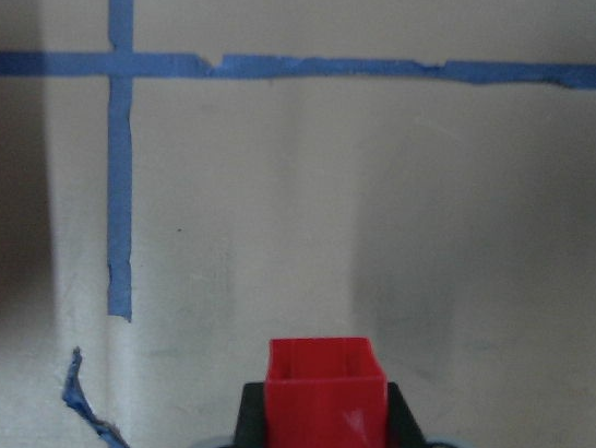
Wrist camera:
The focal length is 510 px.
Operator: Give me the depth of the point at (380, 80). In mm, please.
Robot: About 207 mm
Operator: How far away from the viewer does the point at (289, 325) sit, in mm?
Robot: About 214 mm
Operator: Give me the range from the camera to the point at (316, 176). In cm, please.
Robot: About 21.0 cm
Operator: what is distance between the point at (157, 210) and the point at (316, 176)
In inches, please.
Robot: About 2.6 in
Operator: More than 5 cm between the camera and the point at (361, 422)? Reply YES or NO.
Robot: YES
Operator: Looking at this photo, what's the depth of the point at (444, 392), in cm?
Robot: About 21.6 cm
